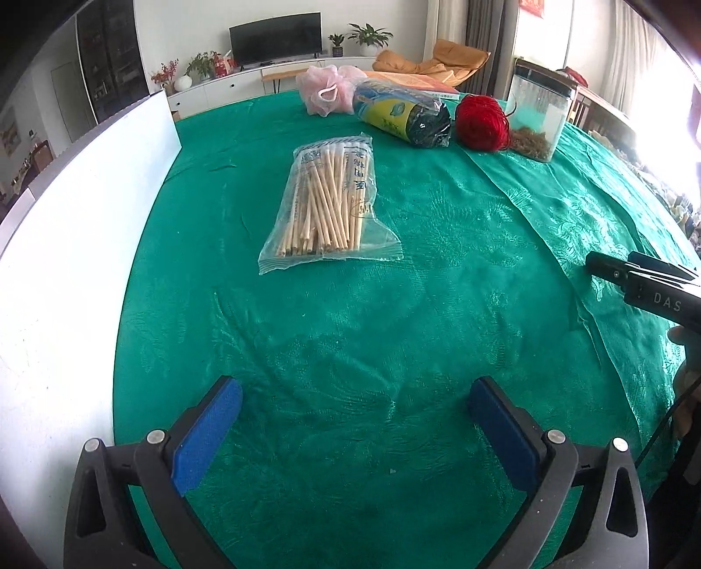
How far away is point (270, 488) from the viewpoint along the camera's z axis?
0.284 ft

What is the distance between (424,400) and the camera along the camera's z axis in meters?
0.109

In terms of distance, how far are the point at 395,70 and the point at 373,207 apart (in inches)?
80.70

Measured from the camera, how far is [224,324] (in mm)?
129

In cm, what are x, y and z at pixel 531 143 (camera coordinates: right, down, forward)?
(22.3, -19.9, 24.3)

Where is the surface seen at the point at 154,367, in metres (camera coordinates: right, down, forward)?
(-0.109, 0.036, 0.114)

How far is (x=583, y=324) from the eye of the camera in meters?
0.128

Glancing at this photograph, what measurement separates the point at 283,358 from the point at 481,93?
2.857 m

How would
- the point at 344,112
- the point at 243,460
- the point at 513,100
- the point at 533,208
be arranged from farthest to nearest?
the point at 344,112
the point at 513,100
the point at 533,208
the point at 243,460

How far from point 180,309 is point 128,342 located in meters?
0.045

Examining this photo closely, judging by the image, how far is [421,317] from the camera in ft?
0.434

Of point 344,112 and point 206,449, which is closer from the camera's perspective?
point 206,449

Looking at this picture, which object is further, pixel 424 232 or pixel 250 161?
pixel 250 161

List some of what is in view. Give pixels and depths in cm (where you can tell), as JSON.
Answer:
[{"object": "pink bath pouf", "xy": [324, 90], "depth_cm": 25.1}, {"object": "red yarn ball", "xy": [482, 124], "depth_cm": 21.5}, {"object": "clear jar", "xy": [539, 118]}, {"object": "dark wrapped roll", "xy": [403, 116], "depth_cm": 21.0}, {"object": "white board", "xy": [79, 245]}]

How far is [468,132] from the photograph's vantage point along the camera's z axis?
0.230 metres

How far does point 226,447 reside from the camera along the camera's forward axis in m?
0.095

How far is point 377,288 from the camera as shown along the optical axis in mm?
142

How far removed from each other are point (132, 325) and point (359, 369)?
144mm
